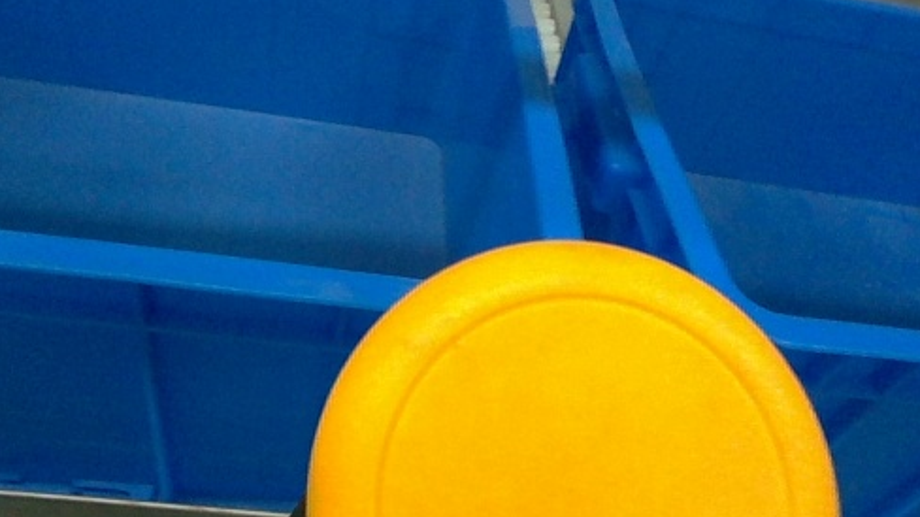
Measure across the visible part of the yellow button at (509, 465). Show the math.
Real size ≈ 4.4 cm
Opposite edges: (310, 465), (832, 465)
Apparent size = 832 - 310 = 522 px
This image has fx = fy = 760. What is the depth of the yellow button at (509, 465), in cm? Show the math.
Depth = focal length * real size / apparent size = 760 * 4.4 / 522 = 6.4 cm
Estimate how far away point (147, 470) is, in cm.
32.1
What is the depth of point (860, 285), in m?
0.56
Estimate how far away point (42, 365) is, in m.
0.27
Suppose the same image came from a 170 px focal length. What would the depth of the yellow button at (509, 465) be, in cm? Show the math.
Depth = focal length * real size / apparent size = 170 * 4.4 / 522 = 1.4 cm
